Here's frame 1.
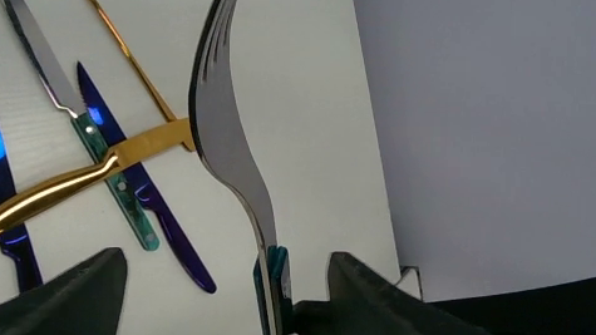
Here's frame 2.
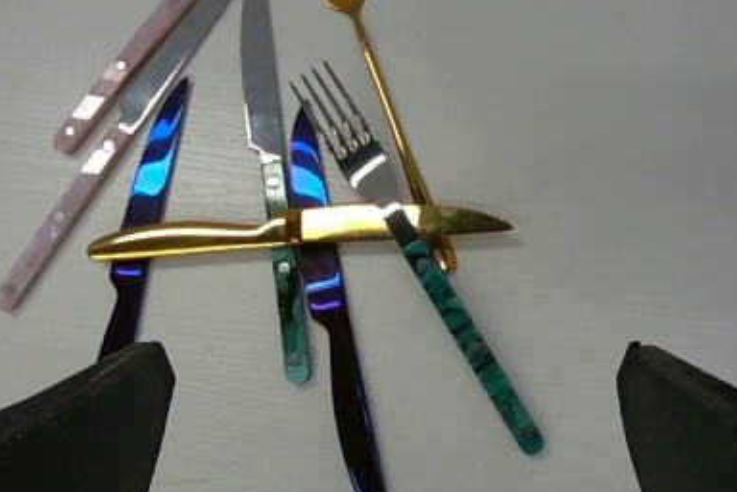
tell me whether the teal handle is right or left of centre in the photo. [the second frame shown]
right
